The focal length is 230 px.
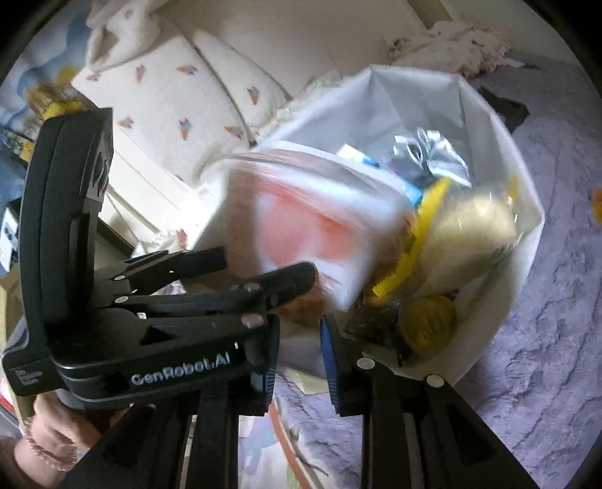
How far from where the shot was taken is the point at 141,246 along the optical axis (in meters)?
0.426

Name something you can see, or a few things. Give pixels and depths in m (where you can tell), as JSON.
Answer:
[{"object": "white fabric bin", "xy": [414, 86], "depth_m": 0.153}, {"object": "silver foil bag", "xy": [425, 150], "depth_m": 0.179}, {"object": "yellow strip", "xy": [414, 246]}]

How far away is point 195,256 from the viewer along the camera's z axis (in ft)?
0.483

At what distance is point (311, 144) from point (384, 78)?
0.124 m

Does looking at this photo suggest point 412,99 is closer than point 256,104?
Yes

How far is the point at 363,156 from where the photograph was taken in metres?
0.250

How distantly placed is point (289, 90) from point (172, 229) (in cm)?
48.1

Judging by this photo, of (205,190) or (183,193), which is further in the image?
(183,193)

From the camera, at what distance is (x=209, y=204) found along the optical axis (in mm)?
419

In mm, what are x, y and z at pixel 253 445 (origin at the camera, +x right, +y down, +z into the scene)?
(-49, 202, 192)

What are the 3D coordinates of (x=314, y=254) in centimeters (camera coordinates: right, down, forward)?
(1.0, -0.4, 13.7)

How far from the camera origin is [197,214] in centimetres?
42.5

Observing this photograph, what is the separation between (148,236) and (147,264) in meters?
0.484

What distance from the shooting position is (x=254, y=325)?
72mm

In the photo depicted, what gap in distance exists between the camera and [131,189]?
452 mm

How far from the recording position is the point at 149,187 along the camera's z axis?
0.471 meters

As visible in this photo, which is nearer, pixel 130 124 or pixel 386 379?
pixel 386 379

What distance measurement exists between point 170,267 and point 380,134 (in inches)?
11.08
